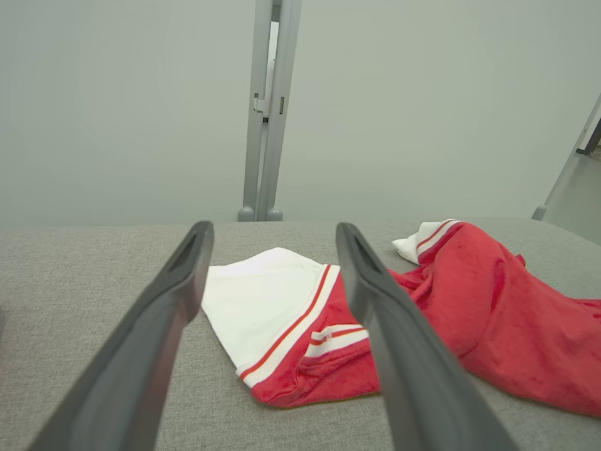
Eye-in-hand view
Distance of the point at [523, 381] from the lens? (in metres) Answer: 0.240 m
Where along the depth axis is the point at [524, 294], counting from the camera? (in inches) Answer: 10.5 in
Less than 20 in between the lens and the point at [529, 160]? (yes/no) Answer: no
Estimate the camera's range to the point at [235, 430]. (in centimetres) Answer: 18.5 cm
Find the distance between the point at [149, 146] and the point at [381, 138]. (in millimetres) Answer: 528 mm
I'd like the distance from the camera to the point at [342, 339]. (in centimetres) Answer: 22.0 cm
